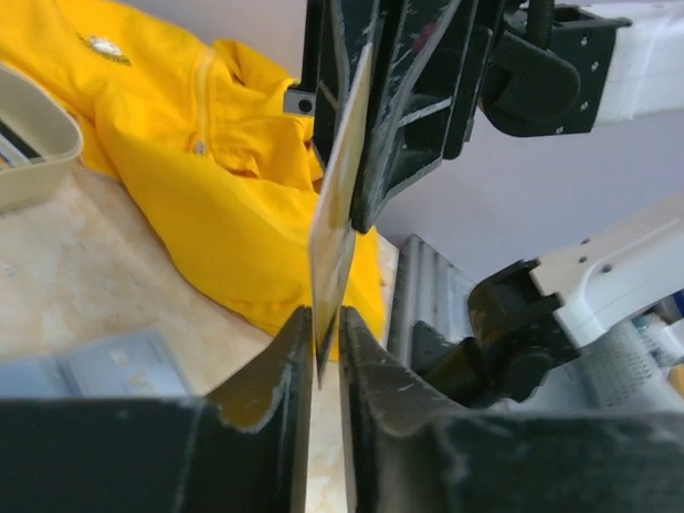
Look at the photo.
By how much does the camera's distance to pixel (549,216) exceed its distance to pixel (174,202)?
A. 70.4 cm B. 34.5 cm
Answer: B. 34.5 cm
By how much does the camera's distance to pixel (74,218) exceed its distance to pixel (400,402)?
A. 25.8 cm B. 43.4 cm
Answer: A. 25.8 cm
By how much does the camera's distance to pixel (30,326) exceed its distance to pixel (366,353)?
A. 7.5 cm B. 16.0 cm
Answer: B. 16.0 cm
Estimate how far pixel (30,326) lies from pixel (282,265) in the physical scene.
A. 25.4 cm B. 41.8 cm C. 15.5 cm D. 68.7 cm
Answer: C. 15.5 cm
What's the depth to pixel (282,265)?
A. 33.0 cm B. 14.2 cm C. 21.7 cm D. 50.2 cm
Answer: A. 33.0 cm
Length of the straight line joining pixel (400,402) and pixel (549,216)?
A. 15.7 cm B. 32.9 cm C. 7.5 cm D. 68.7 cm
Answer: D. 68.7 cm
